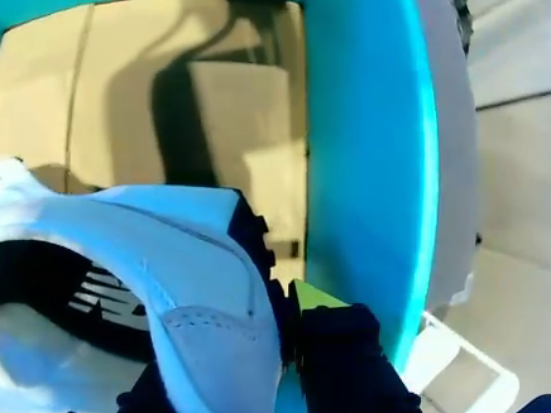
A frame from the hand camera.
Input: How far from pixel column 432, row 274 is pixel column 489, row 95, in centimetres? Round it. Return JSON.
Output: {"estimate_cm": 107}
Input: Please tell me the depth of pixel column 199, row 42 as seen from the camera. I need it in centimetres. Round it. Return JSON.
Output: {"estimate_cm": 19}
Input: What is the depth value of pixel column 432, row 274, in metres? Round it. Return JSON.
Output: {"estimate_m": 0.27}
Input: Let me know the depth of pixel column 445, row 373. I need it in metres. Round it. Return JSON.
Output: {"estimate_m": 0.92}
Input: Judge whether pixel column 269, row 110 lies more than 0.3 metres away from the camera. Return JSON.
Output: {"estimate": false}
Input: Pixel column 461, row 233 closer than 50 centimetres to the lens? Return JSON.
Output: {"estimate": true}
